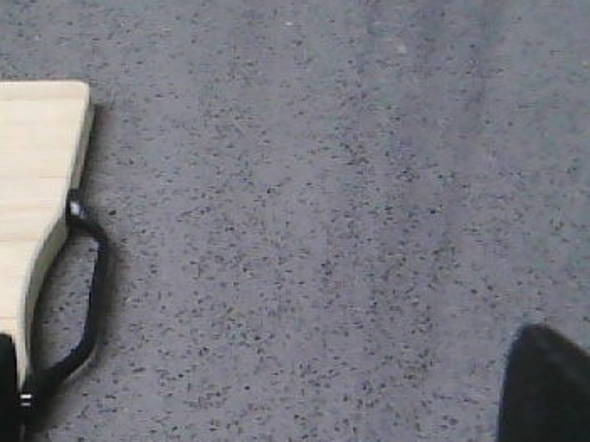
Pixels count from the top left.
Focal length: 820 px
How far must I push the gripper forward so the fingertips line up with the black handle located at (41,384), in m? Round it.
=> Around 0.15 meters
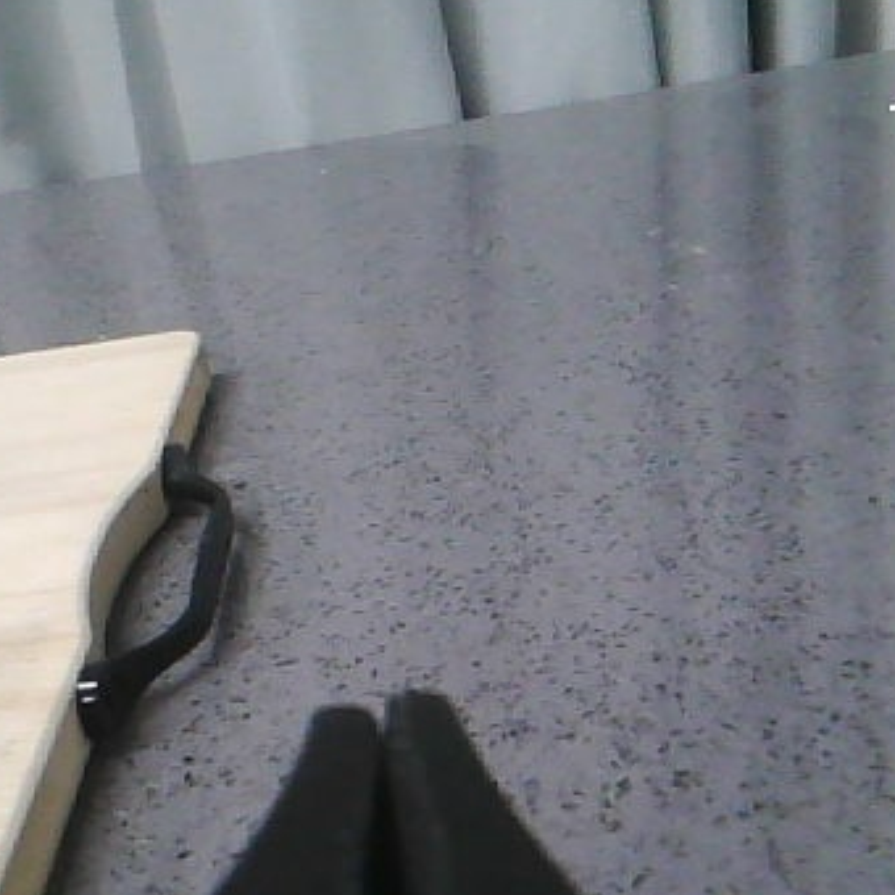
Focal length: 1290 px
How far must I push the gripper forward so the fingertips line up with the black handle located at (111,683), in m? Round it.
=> Around 0.13 meters
